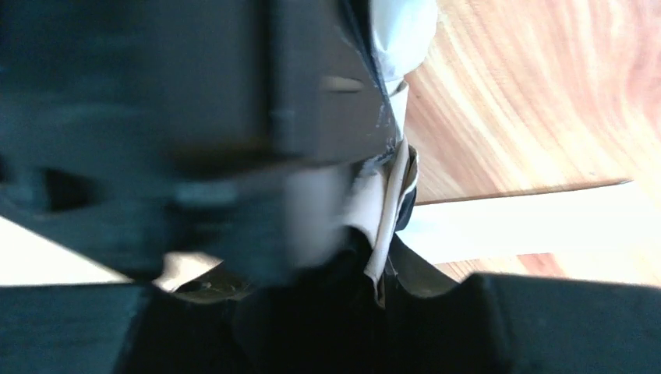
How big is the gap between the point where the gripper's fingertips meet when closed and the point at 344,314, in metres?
0.056

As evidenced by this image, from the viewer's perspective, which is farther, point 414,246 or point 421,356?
point 414,246

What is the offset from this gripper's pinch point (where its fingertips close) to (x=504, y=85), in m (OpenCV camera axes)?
(0.087, -0.063, 0.002)

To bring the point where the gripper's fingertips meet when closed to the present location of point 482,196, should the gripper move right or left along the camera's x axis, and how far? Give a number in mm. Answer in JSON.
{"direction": "right", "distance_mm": 81}

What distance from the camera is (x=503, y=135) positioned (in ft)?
0.511

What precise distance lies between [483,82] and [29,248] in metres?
0.217

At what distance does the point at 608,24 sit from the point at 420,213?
119mm

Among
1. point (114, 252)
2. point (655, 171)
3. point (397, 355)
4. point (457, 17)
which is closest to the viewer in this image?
point (114, 252)

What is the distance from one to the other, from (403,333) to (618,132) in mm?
165

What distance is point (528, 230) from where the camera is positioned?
0.545 ft

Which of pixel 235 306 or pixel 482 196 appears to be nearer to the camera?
pixel 235 306

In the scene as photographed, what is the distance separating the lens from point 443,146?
6.07 inches

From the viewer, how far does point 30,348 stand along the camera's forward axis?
31mm

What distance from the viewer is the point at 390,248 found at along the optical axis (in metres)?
0.105

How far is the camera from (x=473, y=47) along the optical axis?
0.147 metres

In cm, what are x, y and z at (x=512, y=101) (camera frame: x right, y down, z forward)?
(8.5, -3.8, 15.3)

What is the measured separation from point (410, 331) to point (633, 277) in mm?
188

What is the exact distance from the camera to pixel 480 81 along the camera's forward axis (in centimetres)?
15.0

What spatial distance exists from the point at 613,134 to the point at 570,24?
0.187 feet

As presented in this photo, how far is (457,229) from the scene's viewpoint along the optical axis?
0.163m

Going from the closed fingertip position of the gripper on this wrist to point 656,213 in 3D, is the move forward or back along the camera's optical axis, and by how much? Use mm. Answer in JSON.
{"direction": "forward", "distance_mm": 21}

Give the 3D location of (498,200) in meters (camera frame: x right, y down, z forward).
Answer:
(0.083, 0.007, 0.162)

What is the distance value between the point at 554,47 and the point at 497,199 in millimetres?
73

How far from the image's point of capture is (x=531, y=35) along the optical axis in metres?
0.148

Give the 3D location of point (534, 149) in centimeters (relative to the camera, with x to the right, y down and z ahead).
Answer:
(9.9, -1.7, 15.8)

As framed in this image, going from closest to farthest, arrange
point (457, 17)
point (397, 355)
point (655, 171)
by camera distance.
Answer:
point (397, 355), point (457, 17), point (655, 171)

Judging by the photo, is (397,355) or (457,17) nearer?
(397,355)
